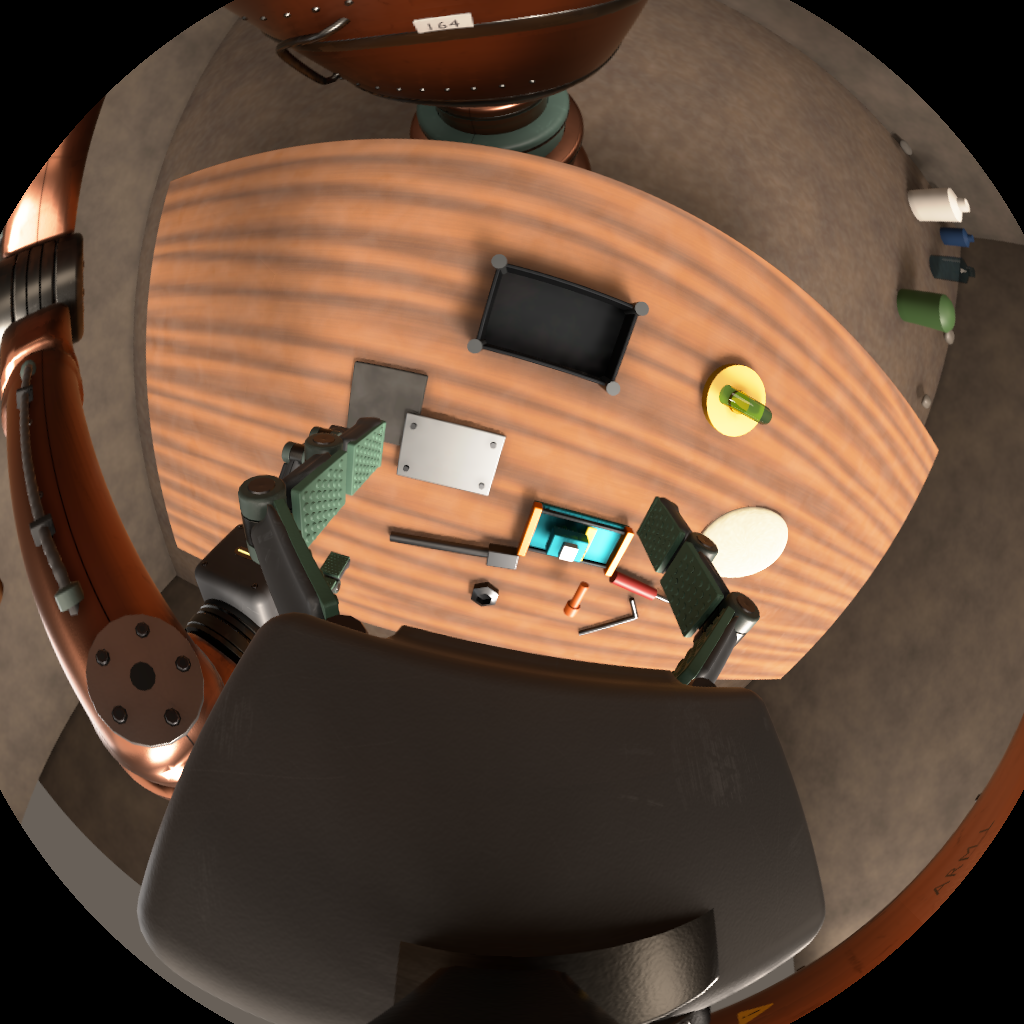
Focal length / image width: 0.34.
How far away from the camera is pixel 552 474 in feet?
1.529

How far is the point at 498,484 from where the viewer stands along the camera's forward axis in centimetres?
47.6

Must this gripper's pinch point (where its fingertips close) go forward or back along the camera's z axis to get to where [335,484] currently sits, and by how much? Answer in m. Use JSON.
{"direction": "back", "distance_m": 0.053}

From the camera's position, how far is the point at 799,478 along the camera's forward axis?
0.448 metres

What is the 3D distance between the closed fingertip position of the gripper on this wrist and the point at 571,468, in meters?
0.303

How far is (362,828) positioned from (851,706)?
105.72 inches

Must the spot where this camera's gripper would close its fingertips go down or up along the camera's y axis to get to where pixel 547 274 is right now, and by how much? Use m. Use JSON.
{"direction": "up", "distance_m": 0.231}

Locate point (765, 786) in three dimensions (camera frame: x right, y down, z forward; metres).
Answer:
(0.040, 0.043, 0.033)

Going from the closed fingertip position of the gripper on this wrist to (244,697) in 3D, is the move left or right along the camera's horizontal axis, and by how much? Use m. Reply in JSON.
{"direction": "left", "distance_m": 0.036}

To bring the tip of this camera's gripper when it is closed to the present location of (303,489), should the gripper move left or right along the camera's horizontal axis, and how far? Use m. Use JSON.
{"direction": "left", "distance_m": 0.068}

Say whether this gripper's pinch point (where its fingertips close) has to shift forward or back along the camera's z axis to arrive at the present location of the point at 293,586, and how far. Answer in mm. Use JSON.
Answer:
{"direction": "back", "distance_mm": 100}

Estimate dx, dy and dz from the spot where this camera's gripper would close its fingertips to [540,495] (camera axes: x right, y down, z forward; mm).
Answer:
(35, -7, 313)

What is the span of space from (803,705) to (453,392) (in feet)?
9.239

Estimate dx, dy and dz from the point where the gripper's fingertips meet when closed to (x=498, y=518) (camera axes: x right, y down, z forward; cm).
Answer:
(-2.3, 2.5, 33.3)

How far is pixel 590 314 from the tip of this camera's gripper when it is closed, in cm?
29.6

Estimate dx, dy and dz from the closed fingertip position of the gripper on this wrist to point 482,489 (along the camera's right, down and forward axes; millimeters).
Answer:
(-44, -14, 303)

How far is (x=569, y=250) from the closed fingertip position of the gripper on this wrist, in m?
0.327

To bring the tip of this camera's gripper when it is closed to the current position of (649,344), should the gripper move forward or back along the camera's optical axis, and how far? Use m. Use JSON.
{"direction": "forward", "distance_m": 0.203}

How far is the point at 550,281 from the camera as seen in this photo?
12.68 inches

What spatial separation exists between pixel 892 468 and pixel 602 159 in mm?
1237
